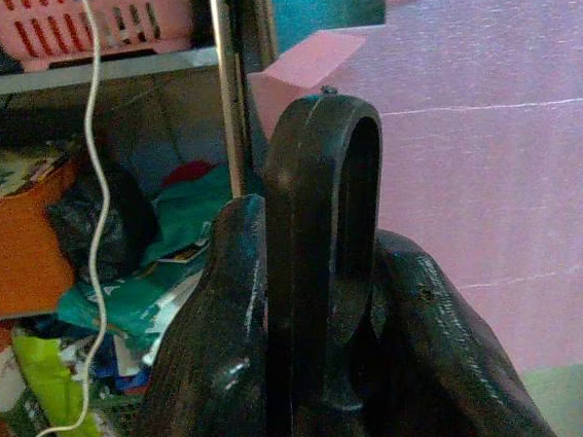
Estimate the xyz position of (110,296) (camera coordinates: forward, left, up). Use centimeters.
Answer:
(62.4, 27.6, -12.0)

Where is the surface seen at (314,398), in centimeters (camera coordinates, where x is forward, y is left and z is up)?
(6.4, -0.4, -2.8)

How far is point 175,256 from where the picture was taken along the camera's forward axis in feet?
2.249

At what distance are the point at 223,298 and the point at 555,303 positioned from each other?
0.432 metres

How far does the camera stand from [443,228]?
1.162 feet

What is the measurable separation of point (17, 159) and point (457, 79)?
0.709 metres

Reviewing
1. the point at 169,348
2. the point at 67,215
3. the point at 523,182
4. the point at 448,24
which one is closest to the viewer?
the point at 169,348

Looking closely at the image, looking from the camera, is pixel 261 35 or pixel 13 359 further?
pixel 13 359

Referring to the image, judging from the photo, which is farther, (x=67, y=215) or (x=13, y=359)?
(x=13, y=359)

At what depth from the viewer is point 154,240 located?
69.0 cm

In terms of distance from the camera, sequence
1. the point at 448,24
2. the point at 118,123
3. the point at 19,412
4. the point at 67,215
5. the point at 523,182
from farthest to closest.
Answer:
1. the point at 118,123
2. the point at 19,412
3. the point at 67,215
4. the point at 523,182
5. the point at 448,24

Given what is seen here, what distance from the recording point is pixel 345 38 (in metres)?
0.259

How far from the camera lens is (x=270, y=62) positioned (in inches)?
11.84

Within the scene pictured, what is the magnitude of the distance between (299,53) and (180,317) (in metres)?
0.251

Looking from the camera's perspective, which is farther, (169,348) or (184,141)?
(184,141)

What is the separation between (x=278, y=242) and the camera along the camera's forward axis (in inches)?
2.43

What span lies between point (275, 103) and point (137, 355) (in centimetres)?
45.3

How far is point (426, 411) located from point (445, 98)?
293 mm

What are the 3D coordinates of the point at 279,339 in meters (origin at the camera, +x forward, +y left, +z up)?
(0.064, 0.002, -0.019)

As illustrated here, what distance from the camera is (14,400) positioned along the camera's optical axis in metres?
0.771

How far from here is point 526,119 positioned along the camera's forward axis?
0.319m

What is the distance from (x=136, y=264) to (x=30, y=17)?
36.9cm

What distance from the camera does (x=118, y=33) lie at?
1.612 ft
